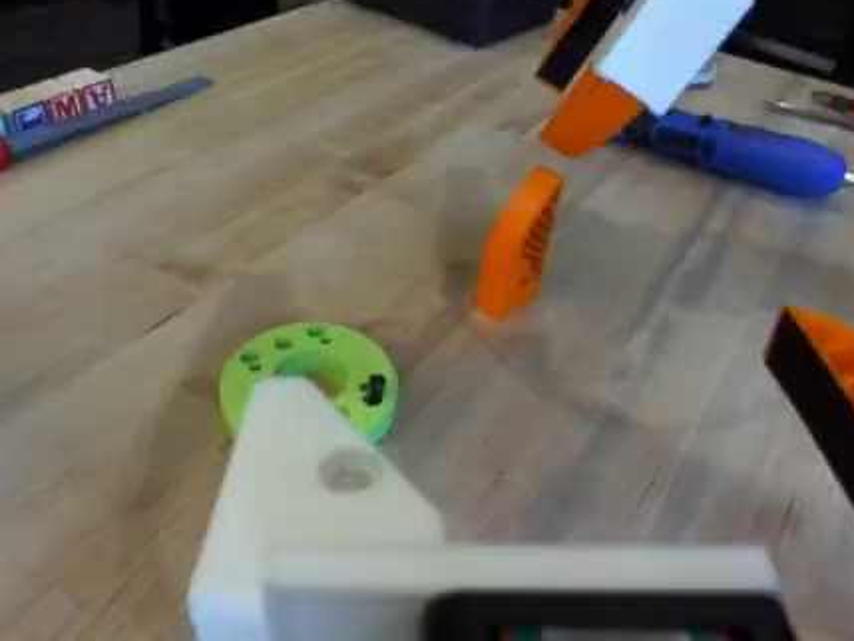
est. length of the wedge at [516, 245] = 9.4 centimeters
